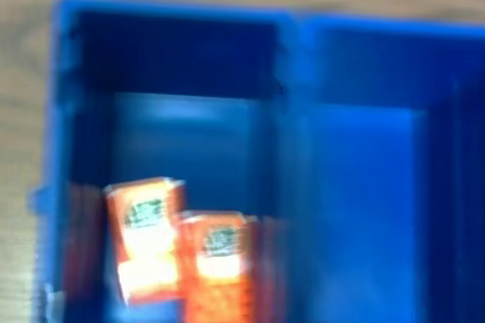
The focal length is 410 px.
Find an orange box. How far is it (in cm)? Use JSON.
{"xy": [144, 201], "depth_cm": 20.6}
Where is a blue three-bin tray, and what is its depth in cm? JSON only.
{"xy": [418, 140], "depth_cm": 23.9}
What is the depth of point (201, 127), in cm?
23.3
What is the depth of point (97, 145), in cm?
19.4
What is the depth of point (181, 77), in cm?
21.3
